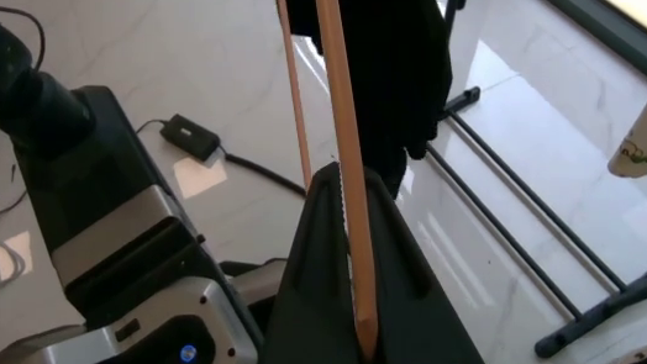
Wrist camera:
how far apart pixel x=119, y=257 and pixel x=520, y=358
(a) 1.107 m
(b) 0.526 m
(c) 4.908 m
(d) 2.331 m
(a) 1.107 m
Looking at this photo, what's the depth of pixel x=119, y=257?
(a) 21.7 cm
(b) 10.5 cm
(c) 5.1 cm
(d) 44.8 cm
(d) 44.8 cm
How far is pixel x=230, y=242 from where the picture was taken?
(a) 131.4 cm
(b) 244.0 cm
(a) 131.4 cm
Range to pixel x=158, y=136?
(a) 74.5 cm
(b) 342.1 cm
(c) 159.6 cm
(c) 159.6 cm
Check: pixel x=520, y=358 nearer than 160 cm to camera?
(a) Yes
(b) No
(a) Yes
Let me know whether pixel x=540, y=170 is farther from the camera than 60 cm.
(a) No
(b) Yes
(b) Yes
